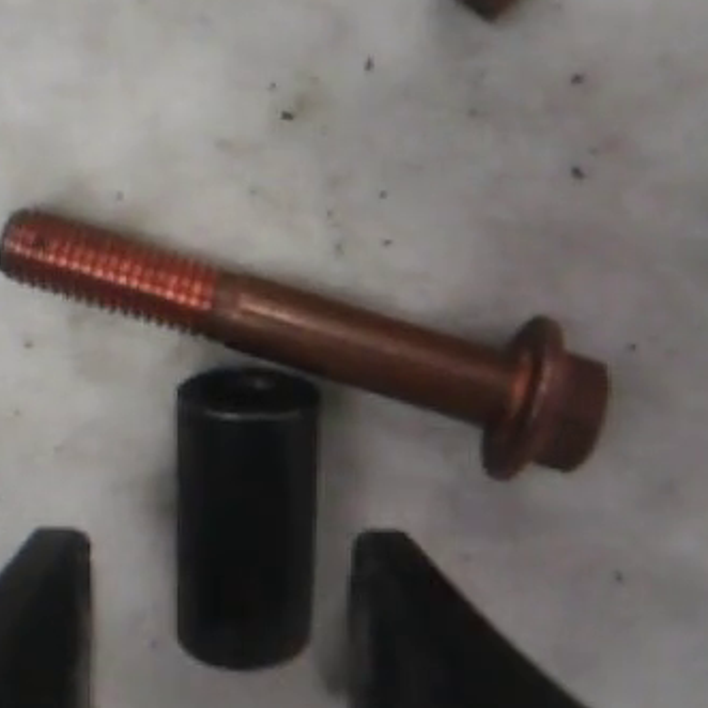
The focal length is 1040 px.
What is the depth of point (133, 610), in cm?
14.6
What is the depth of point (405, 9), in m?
0.123
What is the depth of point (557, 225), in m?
0.130
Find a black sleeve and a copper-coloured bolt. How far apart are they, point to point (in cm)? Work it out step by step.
Black sleeve: pixel (247, 516), depth ≈ 12.6 cm
Copper-coloured bolt: pixel (332, 345), depth ≈ 12.4 cm
Difference in the image plane ≈ 2.3 cm
Depth difference = 12.6 - 12.4 = 0.2 cm
Straight-line distance = √(difference in the image plane² + depth difference²) = √(2.3² + 0.2²) = 2.3 cm
